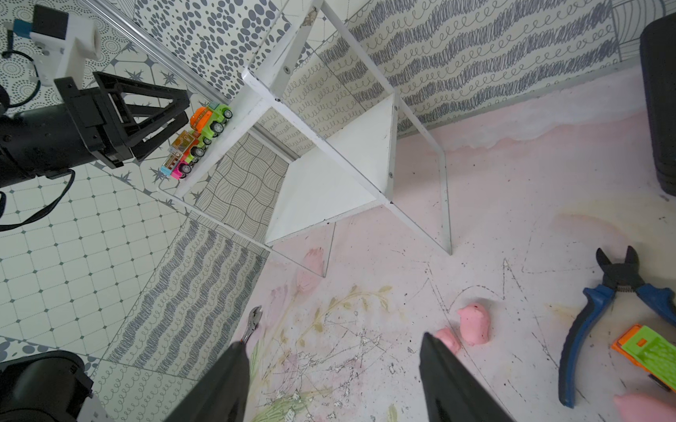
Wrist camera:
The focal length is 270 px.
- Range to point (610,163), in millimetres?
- 323 mm.
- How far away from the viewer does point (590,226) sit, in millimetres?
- 309 mm.
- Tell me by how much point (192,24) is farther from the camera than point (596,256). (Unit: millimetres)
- 320 mm.
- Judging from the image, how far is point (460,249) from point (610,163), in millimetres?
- 195 mm.
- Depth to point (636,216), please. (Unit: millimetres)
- 286 mm.
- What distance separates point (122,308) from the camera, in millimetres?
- 640 mm.
